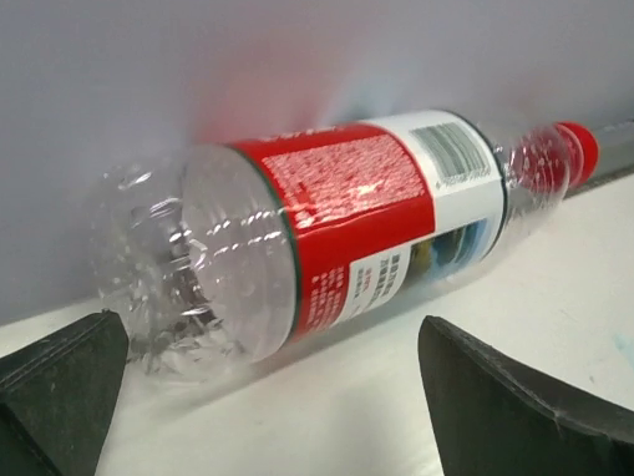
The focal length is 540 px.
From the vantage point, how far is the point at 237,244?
13.4cm

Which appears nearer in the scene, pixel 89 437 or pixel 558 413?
pixel 558 413

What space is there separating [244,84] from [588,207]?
0.226m

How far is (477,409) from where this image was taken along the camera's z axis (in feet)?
0.341

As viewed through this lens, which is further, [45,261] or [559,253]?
[559,253]

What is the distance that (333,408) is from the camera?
0.173 m

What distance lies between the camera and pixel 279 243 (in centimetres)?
13.4

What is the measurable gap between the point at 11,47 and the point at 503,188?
154mm

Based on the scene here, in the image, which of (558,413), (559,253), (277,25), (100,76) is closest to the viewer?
(558,413)

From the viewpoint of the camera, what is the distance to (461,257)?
0.187 m

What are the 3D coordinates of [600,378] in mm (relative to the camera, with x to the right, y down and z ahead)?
(114, 57, 221)

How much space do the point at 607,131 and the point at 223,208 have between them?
0.331 metres

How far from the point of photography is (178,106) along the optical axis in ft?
0.499

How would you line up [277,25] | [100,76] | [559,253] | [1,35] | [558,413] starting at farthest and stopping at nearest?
[559,253] > [277,25] > [100,76] > [1,35] > [558,413]

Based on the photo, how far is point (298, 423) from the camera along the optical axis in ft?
0.541

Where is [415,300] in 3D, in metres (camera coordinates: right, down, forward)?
(0.039, 0.025, 0.216)

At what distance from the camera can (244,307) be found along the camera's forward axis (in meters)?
0.135

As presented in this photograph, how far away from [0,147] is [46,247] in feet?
0.127

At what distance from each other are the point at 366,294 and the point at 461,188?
0.155 ft

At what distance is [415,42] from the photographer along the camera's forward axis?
0.194 meters

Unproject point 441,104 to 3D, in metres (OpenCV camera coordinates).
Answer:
(0.052, -0.056, 0.233)

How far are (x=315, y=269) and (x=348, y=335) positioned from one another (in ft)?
0.203

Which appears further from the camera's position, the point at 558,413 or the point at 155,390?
the point at 155,390
